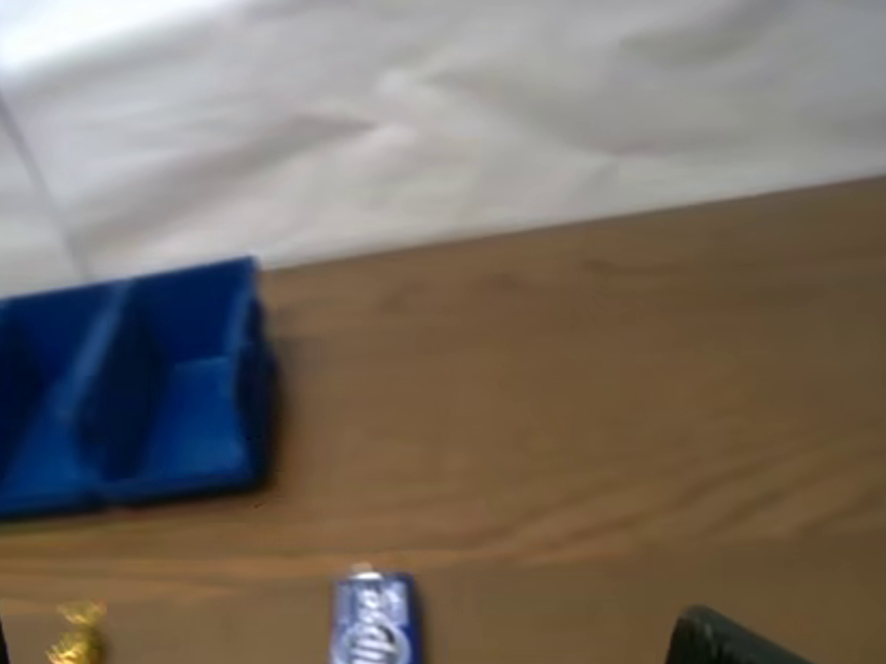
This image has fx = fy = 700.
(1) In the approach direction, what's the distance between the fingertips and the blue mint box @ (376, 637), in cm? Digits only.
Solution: 15.1
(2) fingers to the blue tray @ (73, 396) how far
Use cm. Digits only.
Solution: 33.9
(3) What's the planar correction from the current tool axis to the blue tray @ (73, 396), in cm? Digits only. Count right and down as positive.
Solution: [-15.9, 11.9]
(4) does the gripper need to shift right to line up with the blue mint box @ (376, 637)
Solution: yes
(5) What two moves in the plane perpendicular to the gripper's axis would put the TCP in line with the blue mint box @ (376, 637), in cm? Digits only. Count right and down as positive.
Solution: [1.3, 17.3]
